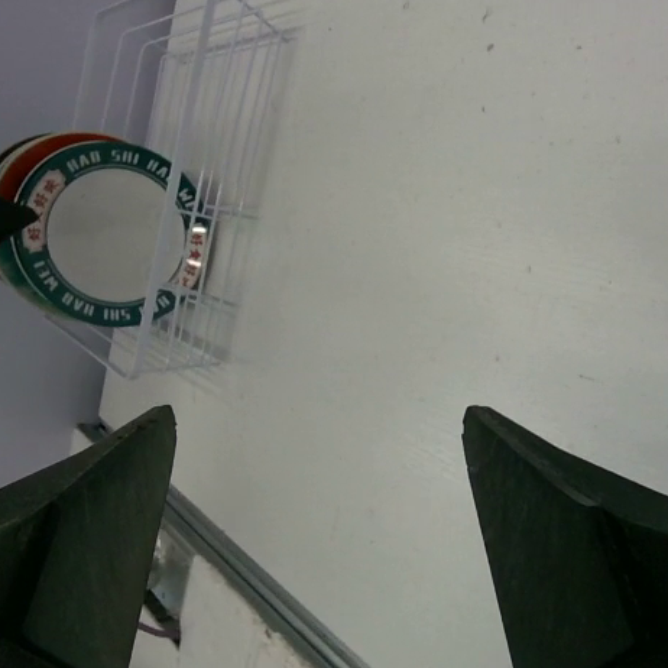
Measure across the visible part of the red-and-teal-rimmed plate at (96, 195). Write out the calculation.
Real size ≈ 20.2 cm
Opposite edges: (16, 198), (201, 268)
Apparent size = sqrt((201 - 16)^2 + (268 - 198)^2) = 198 px
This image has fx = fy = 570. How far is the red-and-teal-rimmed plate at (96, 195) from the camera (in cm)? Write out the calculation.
Depth = focal length * real size / apparent size = 570 * 20.2 / 198 = 58.2 cm
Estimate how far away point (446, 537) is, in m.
0.41
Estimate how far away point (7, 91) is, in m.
0.74
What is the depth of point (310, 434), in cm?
52.5
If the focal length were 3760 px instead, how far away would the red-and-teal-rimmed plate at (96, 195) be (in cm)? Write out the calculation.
Depth = focal length * real size / apparent size = 3760 * 20.2 / 198 = 383.6 cm
